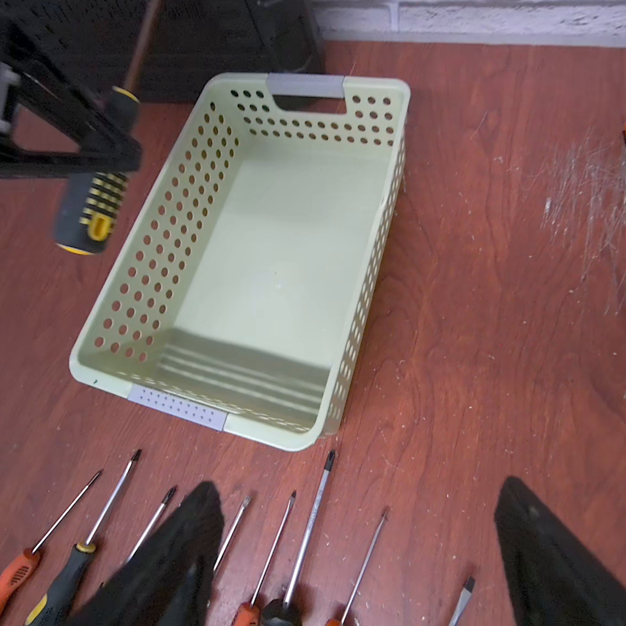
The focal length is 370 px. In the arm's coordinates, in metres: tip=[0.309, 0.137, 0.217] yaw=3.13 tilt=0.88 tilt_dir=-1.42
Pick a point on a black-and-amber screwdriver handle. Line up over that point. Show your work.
Black-and-amber screwdriver handle: pixel (95, 192)
Going straight down, the gripper lands at: (418, 476)
Error right in the image ≈ -0.185 m
Error up in the image ≈ 0.153 m
Image right, in the arm's axes = (cos(yaw), sin(yaw)) = (cos(3.13), sin(3.13)) = (-1.000, 0.012)
Image up, in the arm's axes = (-sin(yaw), cos(yaw)) = (-0.012, -1.000)
Move = error right * image right + error up * image up = -0.185 * (-1.000, 0.012) + 0.153 * (-0.012, -1.000) = (0.183, -0.155) m
Goal = tip + move = (0.309, 0.137) + (0.183, -0.155) = (0.492, -0.018) m
Length of the move = sqrt(0.183^2 + (-0.155)^2) = 0.240 m
Lined up before moving (within 0.02 m)? 0.240 >= 0.02, so no
